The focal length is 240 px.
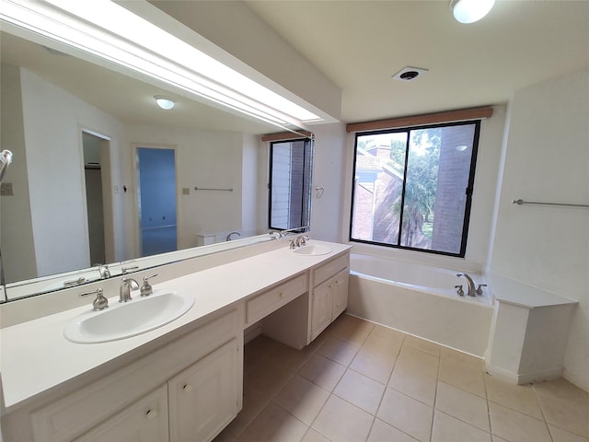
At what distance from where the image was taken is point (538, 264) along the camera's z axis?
1.94 metres

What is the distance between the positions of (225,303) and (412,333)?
1.97m

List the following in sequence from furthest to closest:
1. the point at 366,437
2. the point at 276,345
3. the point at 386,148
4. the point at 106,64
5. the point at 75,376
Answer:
the point at 386,148 → the point at 276,345 → the point at 366,437 → the point at 106,64 → the point at 75,376

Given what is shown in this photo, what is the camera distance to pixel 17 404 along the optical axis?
571 millimetres

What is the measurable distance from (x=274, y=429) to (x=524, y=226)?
2490 millimetres

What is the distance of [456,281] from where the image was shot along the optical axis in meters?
2.60

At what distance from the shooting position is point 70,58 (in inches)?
39.4

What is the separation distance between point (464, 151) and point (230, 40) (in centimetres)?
278

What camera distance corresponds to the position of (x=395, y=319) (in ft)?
7.64

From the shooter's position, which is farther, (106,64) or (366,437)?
(366,437)

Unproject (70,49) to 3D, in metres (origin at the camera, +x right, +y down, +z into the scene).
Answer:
(-0.94, -0.72, 0.99)

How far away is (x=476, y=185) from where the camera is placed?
105 inches

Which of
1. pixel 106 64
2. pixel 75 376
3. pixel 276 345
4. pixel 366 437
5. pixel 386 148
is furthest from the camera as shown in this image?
pixel 386 148

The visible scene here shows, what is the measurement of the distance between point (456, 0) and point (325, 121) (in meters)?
1.18

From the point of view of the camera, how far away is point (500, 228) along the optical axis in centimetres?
220

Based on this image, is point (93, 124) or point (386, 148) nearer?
point (93, 124)

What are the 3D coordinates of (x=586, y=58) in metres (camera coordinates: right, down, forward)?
(1.92, -1.07, 1.55)

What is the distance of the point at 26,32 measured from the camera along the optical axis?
0.88 metres

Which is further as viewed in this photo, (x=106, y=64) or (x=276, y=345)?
(x=276, y=345)

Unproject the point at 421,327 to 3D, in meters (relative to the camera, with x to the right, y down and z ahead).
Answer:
(1.19, 0.99, 2.20)

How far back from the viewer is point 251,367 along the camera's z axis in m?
1.79

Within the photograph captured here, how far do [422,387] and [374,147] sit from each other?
2748mm

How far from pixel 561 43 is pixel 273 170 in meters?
2.05
